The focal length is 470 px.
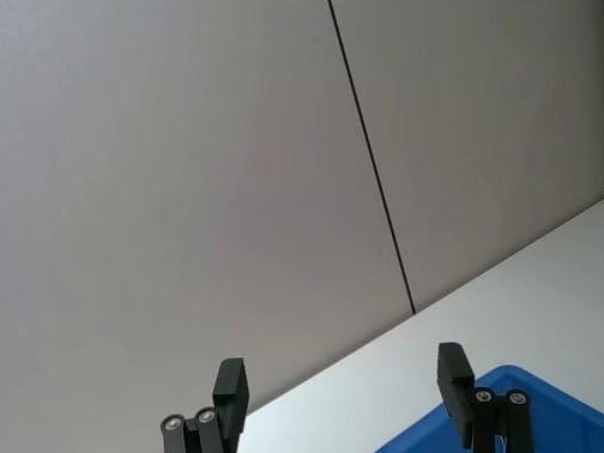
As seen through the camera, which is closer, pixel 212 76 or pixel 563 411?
pixel 563 411

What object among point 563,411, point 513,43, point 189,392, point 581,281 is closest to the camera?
point 563,411

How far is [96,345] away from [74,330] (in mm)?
24

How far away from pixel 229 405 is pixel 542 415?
282 mm

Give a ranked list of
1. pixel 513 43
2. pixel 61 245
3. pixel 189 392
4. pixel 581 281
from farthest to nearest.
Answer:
pixel 513 43 → pixel 581 281 → pixel 189 392 → pixel 61 245

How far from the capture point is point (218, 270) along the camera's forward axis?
1.588ft

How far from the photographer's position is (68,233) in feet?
1.377

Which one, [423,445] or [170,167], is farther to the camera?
[170,167]

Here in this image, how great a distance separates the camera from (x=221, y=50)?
448 mm

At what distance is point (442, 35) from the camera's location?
548mm

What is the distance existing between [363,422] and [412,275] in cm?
20.3

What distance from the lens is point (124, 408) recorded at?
0.463 m

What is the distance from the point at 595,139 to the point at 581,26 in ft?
0.555

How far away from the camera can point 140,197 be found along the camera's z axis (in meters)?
0.440

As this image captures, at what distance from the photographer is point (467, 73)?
57.3 cm

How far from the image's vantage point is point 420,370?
1.629ft

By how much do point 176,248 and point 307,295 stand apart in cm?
15.5

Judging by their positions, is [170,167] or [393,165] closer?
[170,167]

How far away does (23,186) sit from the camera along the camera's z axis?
0.399m

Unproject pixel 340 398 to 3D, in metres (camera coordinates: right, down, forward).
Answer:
(0.041, 0.177, 0.493)

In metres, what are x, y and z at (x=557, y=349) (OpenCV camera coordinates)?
(0.256, 0.123, 0.462)

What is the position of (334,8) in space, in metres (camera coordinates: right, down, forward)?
(0.035, -0.231, 0.488)

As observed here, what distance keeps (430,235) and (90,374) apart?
0.406 m
